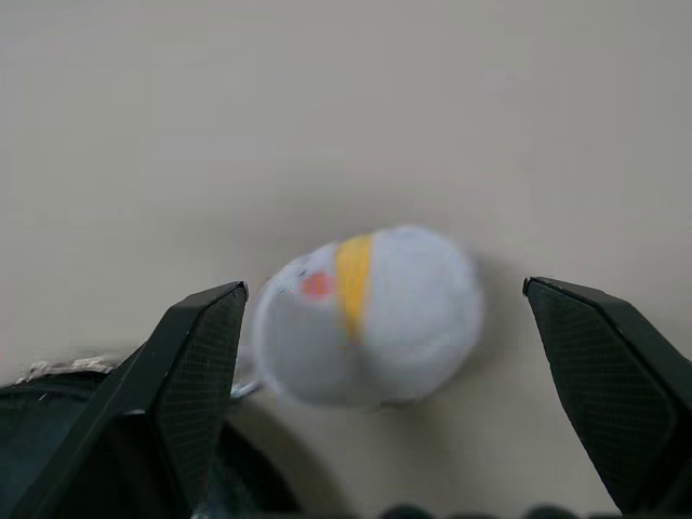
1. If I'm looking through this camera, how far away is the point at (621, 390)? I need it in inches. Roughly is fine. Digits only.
3
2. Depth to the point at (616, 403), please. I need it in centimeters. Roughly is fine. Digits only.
7
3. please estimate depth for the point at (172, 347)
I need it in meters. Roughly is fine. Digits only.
0.07
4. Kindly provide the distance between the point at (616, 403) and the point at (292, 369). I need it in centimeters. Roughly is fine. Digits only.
7
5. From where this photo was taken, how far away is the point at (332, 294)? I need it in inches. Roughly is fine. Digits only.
4
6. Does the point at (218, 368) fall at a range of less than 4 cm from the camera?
nope
